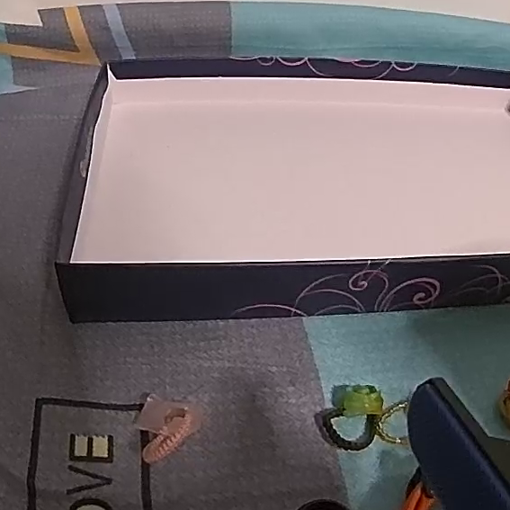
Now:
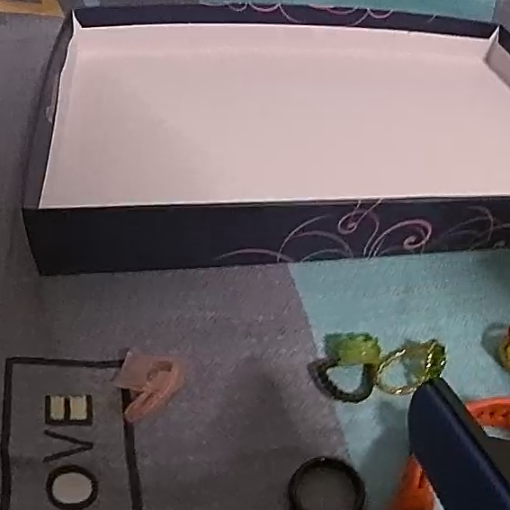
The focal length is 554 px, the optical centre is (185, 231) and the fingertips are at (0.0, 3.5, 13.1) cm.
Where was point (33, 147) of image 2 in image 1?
[68, 198]
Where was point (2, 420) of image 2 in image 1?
[30, 455]
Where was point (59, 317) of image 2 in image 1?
[87, 363]
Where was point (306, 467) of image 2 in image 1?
[306, 508]
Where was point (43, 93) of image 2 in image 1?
[79, 144]
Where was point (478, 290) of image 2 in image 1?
[483, 344]
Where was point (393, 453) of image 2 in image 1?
[389, 499]
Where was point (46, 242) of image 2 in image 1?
[77, 292]
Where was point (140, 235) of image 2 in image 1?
[165, 288]
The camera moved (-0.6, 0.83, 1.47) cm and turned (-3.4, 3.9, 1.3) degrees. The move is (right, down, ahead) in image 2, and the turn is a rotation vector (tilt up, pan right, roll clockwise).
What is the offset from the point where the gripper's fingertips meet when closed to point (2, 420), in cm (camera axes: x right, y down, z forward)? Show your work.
In image 1: (30, 455)
Lens distortion: too large to triangulate
Estimated depth: about 15.6 cm
Right of the camera: about -5.6 cm
Down from the camera: about 5.8 cm
From the fingertips = (right, down, depth) - fingertips = (-5.6, 5.8, 15.6) - (0.0, 3.5, 13.1) = (-5.6, 2.3, 2.5) cm
Would closing now pinch that exact spot? no
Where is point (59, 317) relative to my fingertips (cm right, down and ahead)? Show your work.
In image 1: (87, 363)
Lens distortion: too large to triangulate
Estimated depth: about 18.6 cm
Right of the camera = (x - centre x) * depth / focal length = (59 - 185) * 18.6 / 554 = -4.2 cm
Down from the camera = (y - centre y) * depth / focal length = (317 - 231) * 18.6 / 554 = 2.9 cm
From the fingertips = (right, down, depth) - fingertips = (-4.2, 2.9, 18.6) - (0.0, 3.5, 13.1) = (-4.2, -0.6, 5.5) cm
Would closing now pinch that exact spot? no
